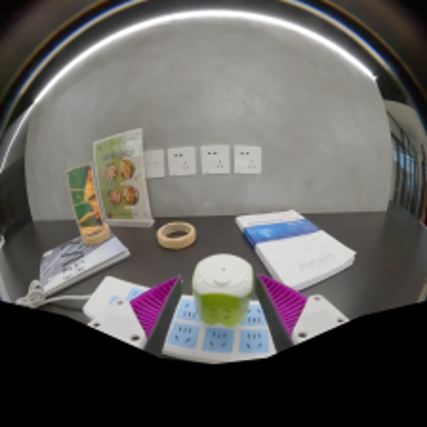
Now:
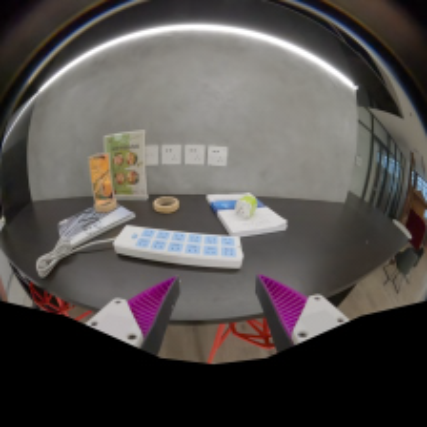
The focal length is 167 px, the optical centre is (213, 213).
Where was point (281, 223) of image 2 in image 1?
[349, 258]
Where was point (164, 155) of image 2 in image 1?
[173, 162]
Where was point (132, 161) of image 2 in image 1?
[128, 173]
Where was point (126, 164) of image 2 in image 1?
[121, 178]
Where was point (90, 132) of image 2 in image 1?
[80, 140]
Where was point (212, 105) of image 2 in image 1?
[233, 91]
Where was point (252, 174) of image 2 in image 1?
[295, 183]
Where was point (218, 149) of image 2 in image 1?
[247, 150]
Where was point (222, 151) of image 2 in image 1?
[253, 153]
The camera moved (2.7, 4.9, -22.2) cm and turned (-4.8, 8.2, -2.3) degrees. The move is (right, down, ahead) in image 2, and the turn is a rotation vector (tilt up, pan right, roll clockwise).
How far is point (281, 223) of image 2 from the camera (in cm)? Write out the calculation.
In image 1: (349, 258)
Lens distortion: too large to triangulate
Depth ≈ 53.4 cm
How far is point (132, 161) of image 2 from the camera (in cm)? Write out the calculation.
In image 1: (128, 173)
Lens distortion: too large to triangulate
Depth ≈ 62.5 cm
